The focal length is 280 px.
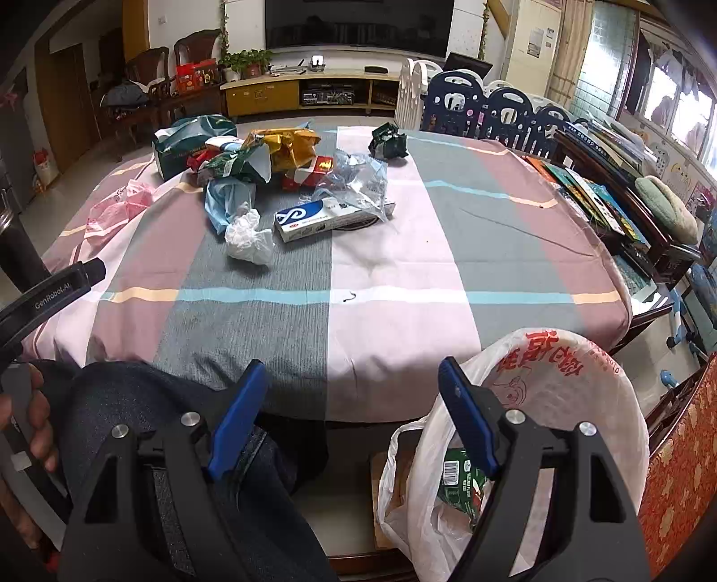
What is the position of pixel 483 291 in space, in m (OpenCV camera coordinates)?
(0.131, 0.000, 0.260)

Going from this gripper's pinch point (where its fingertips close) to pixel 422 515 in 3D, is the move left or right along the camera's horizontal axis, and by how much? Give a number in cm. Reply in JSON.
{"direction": "right", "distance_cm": 4.1}

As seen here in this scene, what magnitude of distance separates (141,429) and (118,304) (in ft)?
0.588

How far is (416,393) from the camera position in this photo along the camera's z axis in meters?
0.226

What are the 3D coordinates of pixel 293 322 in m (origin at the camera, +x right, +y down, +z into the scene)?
(-0.052, 0.026, 0.227)

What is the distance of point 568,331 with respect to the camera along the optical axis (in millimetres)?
221

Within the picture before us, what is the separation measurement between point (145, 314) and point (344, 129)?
518 millimetres

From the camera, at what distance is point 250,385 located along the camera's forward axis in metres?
0.093

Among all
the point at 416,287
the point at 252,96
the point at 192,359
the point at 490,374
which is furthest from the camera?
the point at 252,96

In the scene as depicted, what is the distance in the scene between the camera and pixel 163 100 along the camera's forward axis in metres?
1.505

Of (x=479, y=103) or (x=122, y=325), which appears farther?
(x=479, y=103)

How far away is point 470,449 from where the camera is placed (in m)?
0.071

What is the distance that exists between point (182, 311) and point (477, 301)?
284mm

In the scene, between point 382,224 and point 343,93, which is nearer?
point 382,224

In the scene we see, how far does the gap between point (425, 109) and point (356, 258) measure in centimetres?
149.1

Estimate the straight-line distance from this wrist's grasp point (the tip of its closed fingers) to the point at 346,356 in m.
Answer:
0.084

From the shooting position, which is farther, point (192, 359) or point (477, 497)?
point (477, 497)

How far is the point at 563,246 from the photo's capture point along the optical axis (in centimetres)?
32.4

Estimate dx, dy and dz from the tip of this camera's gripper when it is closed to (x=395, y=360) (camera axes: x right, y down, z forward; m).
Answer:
(0.031, 0.019, 0.083)

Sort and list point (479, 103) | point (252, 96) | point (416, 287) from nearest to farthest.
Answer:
point (416, 287)
point (479, 103)
point (252, 96)

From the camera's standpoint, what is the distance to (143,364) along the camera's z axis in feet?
0.601

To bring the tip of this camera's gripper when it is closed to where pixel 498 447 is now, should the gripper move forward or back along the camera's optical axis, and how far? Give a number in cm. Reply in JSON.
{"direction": "back", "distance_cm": 6.8}

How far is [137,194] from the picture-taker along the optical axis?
290mm

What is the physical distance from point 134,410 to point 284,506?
13.9 cm

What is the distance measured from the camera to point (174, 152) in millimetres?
359

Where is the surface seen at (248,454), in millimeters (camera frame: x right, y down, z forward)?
(-77, 118, 162)

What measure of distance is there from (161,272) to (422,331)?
0.282 metres
